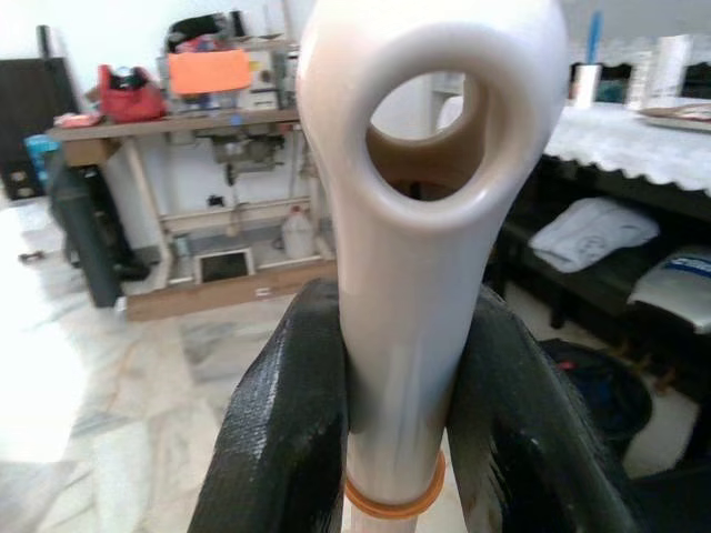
What's the camera depth reading for the broom handle near column 417, row 278? -> 5.9 cm
The point at column 654, row 108 is how far from the camera? -> 90.7 cm
Is the point at column 424, row 475 set back farther from the camera than the point at column 491, row 354? (Y/N) -> Y
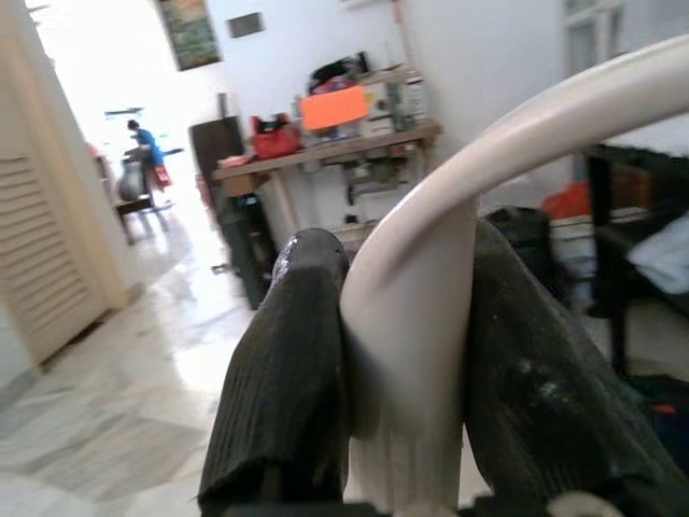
What's the camera depth reading for the point at column 676, row 227? -> 85.4 cm
The point at column 674, row 253 is how far from the camera? -> 82.9 cm
